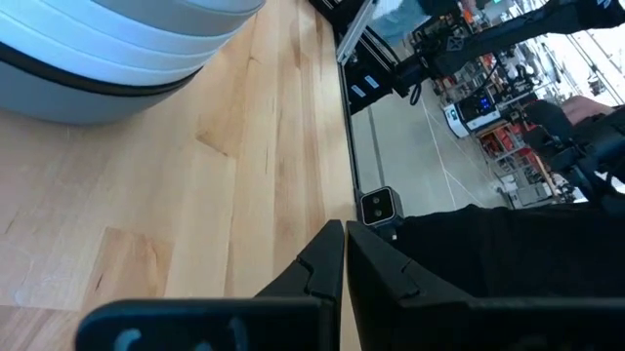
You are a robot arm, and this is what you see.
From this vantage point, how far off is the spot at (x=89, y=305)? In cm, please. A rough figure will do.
approx. 17 centimetres
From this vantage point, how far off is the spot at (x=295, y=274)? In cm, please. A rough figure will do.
approx. 7 centimetres
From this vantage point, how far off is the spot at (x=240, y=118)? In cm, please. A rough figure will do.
approx. 32 centimetres
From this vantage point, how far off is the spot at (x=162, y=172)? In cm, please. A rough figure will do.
approx. 23 centimetres
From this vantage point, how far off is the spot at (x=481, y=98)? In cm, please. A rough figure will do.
approx. 360 centimetres
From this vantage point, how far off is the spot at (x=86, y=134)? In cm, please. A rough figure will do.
approx. 20 centimetres
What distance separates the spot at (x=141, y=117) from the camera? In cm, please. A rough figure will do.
approx. 24 centimetres
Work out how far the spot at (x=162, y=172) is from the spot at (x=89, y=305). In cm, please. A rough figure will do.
approx. 10 centimetres
